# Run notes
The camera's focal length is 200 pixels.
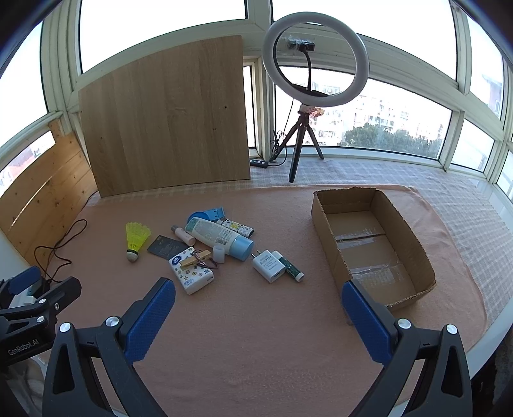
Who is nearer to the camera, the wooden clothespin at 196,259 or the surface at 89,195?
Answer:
The wooden clothespin at 196,259
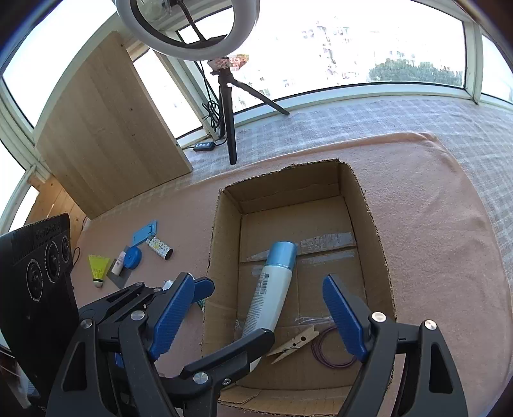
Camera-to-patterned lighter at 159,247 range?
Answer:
~33.0 centimeters
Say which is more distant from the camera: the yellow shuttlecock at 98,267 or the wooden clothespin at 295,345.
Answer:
The yellow shuttlecock
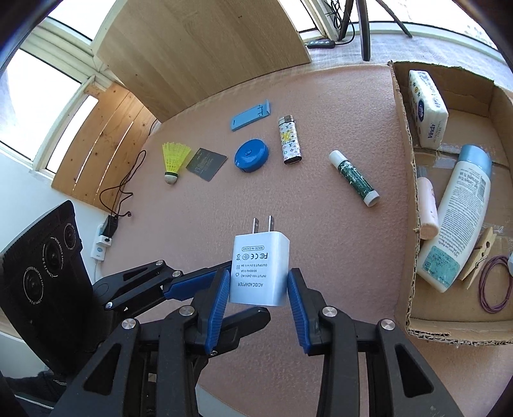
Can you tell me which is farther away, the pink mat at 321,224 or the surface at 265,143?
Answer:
The surface at 265,143
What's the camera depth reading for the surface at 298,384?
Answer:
~14.4 centimeters
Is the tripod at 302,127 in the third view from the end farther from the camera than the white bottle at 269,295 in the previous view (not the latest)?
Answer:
Yes
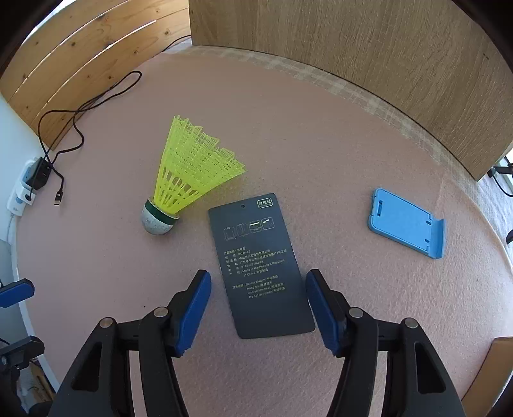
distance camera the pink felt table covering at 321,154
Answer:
~15.2 centimeters
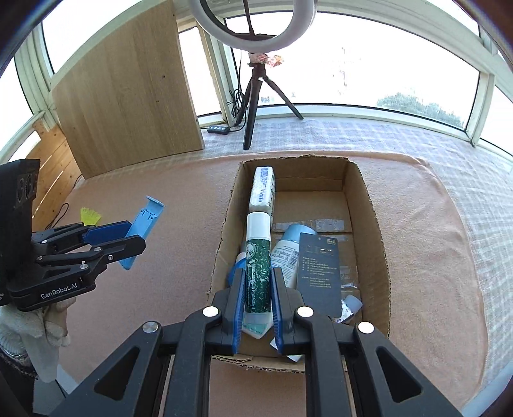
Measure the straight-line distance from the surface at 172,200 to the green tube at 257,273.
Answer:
~30.7 centimeters
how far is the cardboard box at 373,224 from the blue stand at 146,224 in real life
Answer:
~24.2 centimeters
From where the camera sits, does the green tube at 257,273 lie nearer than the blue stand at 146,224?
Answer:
Yes
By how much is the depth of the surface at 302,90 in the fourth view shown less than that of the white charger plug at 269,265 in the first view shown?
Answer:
13.9 centimeters
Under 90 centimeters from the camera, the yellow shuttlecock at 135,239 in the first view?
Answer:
Yes
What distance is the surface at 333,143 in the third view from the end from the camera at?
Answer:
~21.1 centimeters
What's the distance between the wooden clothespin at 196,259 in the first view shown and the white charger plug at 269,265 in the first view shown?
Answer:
~12.2 centimeters
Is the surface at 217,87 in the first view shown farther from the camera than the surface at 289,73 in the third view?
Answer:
Yes
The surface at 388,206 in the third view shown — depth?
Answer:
~15.8 centimeters
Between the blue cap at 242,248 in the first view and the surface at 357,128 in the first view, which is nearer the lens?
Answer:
The blue cap at 242,248 in the first view
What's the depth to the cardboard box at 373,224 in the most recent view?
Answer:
~19.6 centimeters
